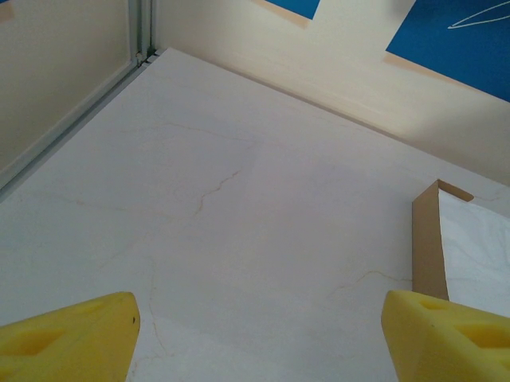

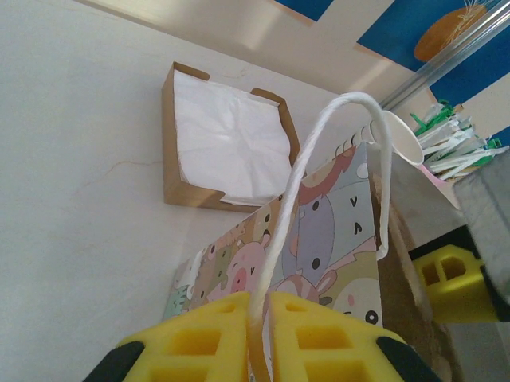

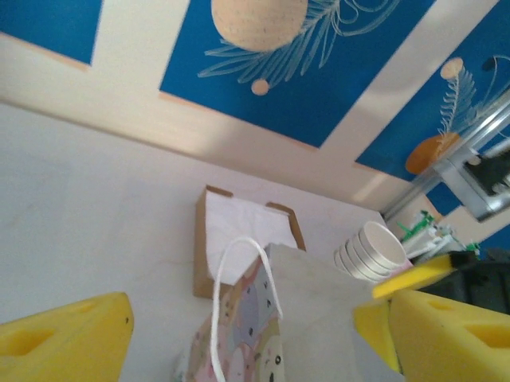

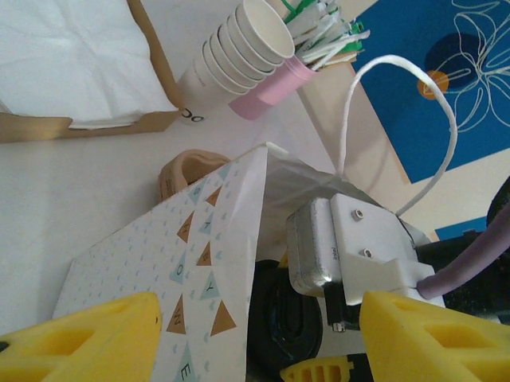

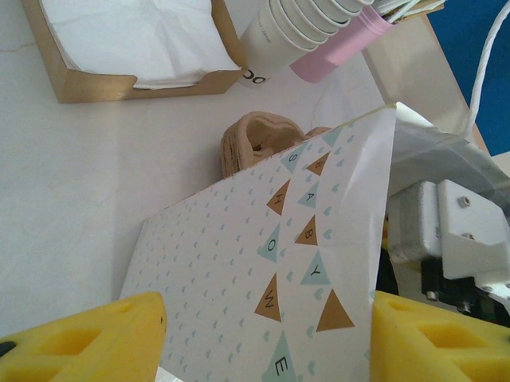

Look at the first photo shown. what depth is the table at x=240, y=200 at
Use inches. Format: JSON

{"answer_in": 15.5}

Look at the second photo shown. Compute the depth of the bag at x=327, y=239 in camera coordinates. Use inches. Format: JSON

{"answer_in": 6.3}

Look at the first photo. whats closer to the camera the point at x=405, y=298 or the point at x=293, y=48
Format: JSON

{"answer": "point at x=405, y=298"}

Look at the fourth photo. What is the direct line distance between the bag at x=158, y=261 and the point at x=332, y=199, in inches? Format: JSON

{"answer_in": 3.8}

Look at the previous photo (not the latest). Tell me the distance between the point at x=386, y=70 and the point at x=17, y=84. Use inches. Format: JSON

{"answer_in": 28.0}

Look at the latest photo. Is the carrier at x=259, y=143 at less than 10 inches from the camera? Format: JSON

{"answer": false}

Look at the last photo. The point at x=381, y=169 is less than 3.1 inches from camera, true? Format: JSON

{"answer": false}

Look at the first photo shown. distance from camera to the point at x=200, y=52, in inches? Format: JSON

{"answer_in": 22.4}

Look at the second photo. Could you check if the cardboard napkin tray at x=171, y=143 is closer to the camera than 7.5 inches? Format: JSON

{"answer": false}

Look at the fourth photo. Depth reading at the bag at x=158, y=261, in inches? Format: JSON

{"answer_in": 6.6}

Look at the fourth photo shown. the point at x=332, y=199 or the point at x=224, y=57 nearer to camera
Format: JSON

{"answer": "point at x=332, y=199"}

